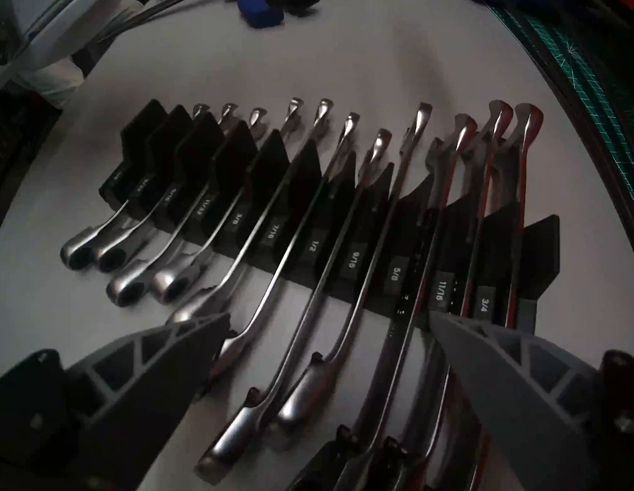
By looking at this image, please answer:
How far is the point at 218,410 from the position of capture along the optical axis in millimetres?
122

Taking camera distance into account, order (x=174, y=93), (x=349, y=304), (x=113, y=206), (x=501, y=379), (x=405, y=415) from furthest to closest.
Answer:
(x=174, y=93)
(x=113, y=206)
(x=349, y=304)
(x=405, y=415)
(x=501, y=379)

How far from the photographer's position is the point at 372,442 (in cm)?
10.6

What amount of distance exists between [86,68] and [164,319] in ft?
4.863

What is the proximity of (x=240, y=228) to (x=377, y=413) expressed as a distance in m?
0.096

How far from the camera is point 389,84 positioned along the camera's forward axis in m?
0.213

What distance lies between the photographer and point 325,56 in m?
0.231

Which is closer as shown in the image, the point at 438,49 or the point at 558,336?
the point at 558,336

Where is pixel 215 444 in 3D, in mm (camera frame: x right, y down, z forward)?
(-37, 72, 104)

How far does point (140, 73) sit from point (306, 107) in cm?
15.2

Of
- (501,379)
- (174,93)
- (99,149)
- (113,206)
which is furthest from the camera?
(174,93)

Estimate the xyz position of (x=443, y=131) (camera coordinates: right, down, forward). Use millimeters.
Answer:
(83, -75, 190)

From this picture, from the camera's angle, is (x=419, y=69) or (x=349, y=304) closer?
(x=349, y=304)

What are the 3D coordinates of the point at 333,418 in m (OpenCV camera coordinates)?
(0.006, 0.070, 0.119)

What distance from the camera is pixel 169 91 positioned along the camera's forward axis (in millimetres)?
218

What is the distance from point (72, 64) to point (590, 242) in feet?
5.251

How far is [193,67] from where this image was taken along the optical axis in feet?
0.758

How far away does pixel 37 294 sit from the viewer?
5.79 inches

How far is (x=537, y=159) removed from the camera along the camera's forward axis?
0.586 feet

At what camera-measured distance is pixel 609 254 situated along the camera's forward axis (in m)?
0.146

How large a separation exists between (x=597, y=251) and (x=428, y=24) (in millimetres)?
246

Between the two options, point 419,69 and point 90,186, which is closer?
point 90,186

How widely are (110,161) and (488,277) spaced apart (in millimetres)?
227
